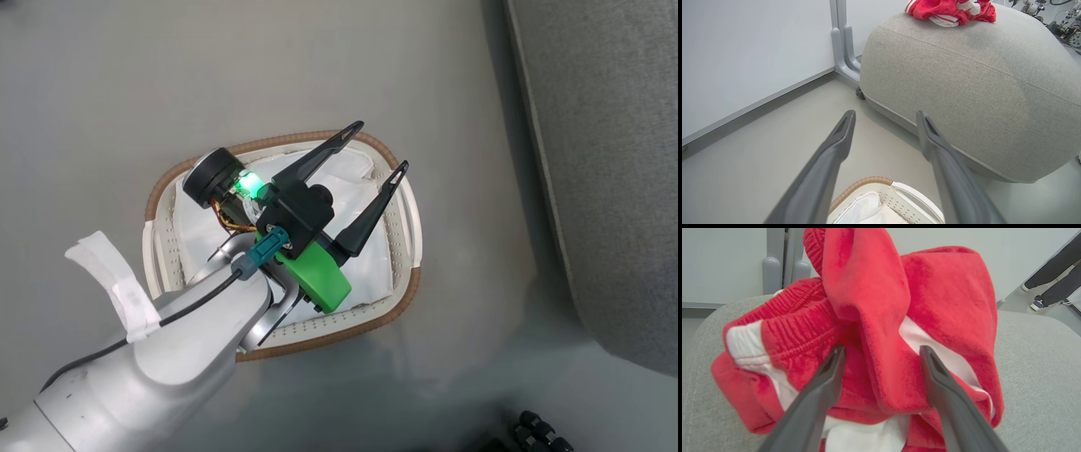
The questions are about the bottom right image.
> Is the distance from the camera to the red-and-white garment seen at x=937, y=292 greater than the distance to point x=1036, y=337?
no
> Is the distance from the camera to point x=964, y=241 greater than the distance to point x=959, y=321?
yes
> Is the distance from the camera to point x=1022, y=363 greater than the distance to point x=815, y=322?
yes
> How far do you reckon the red-and-white garment seen at x=937, y=292 is from point x=964, y=241 in metres? Tell me briefly.
approx 0.596 metres
> How much distance separates the camera from point x=1040, y=341 in metres? Tell me briefly.
It's roughly 0.412 metres from the lens.
> Checking: how far is point x=775, y=275 from my camera right now in metres? Tell me briefly.
About 0.454 metres.
> Let me check the distance from point x=775, y=275 to point x=1036, y=337. Use metres. Tell me briefly.
I'd say 0.623 metres.
